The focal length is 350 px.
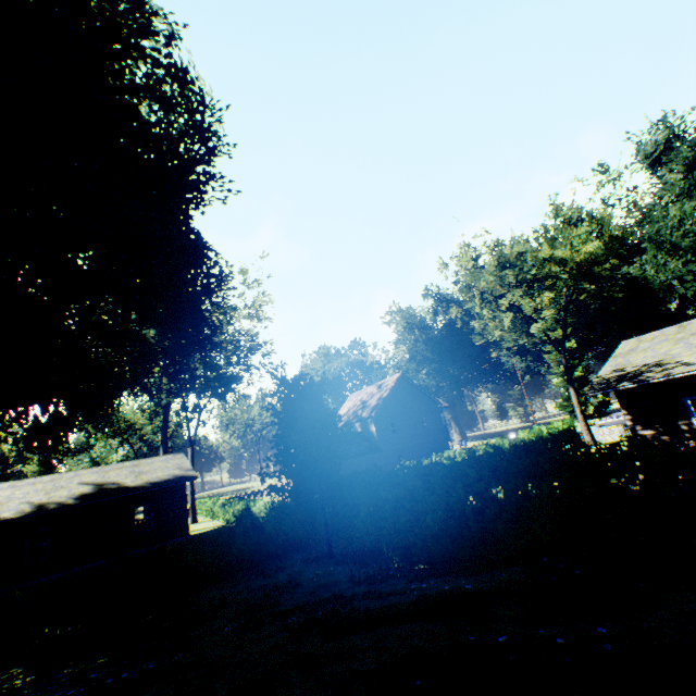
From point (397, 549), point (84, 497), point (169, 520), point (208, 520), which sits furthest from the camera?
point (208, 520)

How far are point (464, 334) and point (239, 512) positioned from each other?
60338 millimetres

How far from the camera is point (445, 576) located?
9.74 meters

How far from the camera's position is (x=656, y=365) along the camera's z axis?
13.8 metres

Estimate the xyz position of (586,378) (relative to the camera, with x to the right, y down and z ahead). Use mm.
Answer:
(35390, 4595, 51594)

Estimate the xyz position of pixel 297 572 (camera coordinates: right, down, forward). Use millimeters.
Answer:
(-2055, 9125, 14141)

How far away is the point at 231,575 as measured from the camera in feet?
51.3

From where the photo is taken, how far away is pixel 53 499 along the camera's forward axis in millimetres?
20109

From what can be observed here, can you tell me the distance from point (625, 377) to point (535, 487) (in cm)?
916

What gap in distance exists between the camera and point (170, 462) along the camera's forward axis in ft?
85.7

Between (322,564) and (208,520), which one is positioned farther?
(208,520)

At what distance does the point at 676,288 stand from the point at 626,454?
53241 mm

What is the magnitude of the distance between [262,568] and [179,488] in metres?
10.6

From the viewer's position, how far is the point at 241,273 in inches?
1351

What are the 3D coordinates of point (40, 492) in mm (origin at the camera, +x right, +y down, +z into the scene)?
(-18746, 8792, 21234)

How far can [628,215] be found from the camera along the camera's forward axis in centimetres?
2938

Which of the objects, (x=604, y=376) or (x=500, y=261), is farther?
(x=500, y=261)

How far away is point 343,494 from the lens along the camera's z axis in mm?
15734

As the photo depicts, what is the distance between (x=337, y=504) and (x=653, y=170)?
61991mm

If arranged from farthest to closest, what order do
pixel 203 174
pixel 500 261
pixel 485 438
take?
pixel 485 438 → pixel 500 261 → pixel 203 174

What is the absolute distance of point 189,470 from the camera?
24.4 m

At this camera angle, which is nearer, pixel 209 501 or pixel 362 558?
pixel 362 558

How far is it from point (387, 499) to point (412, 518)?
71.8 inches
